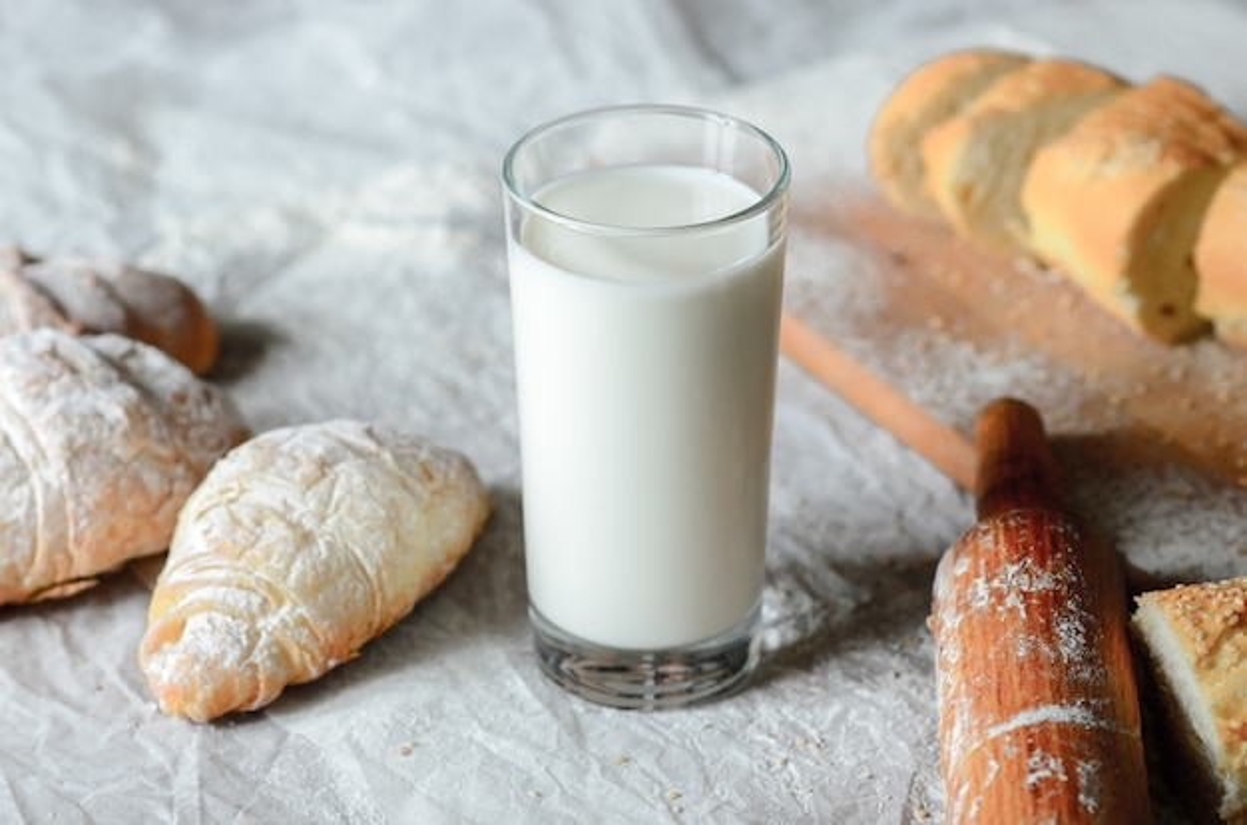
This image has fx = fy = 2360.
**How far back from the lens is the glass of milk near (646,393)? A rough figure will do. Say it as you would aloud.**
Five hundred forty-one millimetres.

**What's the physical length of the glass of milk near (646,393)? A rough figure will do. Say it as you would aloud.**
One hundred forty millimetres.

**Which is closer to the camera if you compare the croissant near (303,560) and the bread slice near (1006,146)?**
The croissant.

**What gripper opening do I need for the glass of milk near (646,393)? A rough figure will do. Say it as you would aloud.**
Fifty-nine millimetres.

**width check, the croissant near (303,560) vs 80 millimetres: is it wider
Return a boolean.**
False

